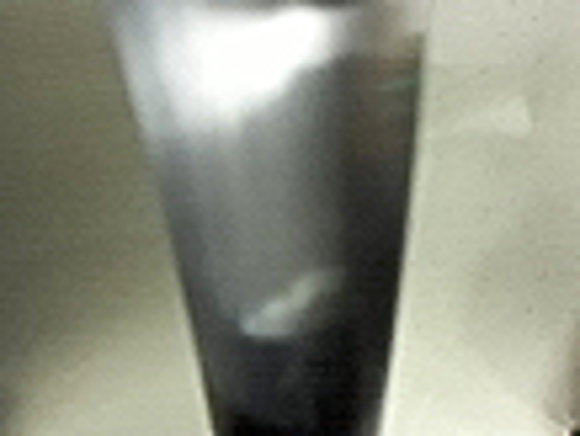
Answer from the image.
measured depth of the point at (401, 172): 8 centimeters
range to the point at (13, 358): 21 centimeters
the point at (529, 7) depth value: 59 centimeters
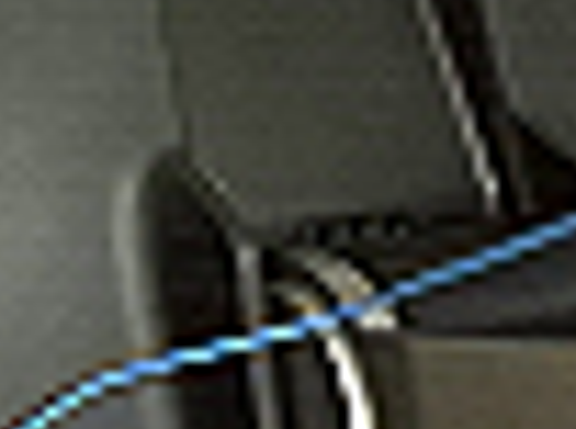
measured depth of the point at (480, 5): 59 centimeters
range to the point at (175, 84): 49 centimeters
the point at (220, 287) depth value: 45 centimeters
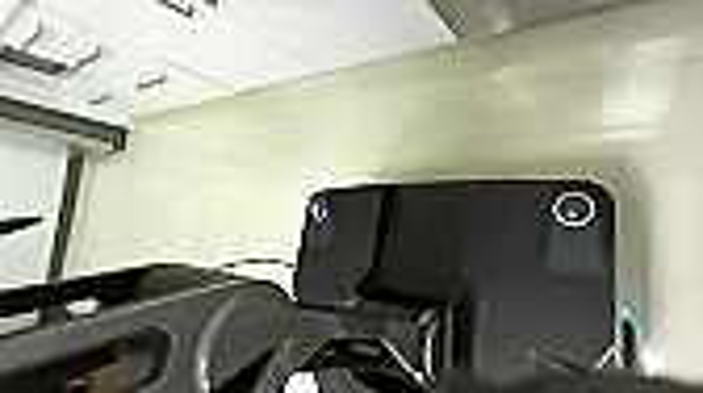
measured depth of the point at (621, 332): 52 centimeters
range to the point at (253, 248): 148 centimeters
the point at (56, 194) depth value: 287 centimeters
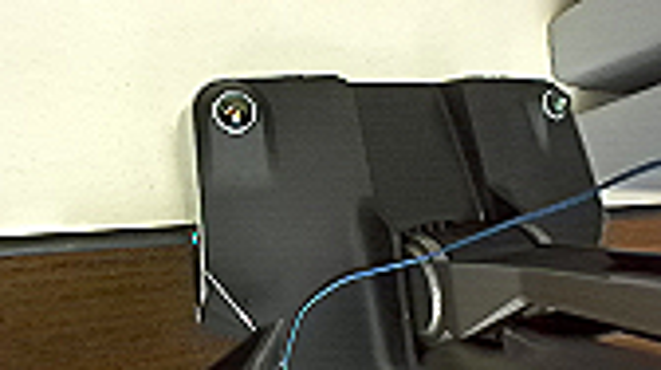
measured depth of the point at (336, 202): 46 centimeters
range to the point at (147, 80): 70 centimeters
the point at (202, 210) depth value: 42 centimeters
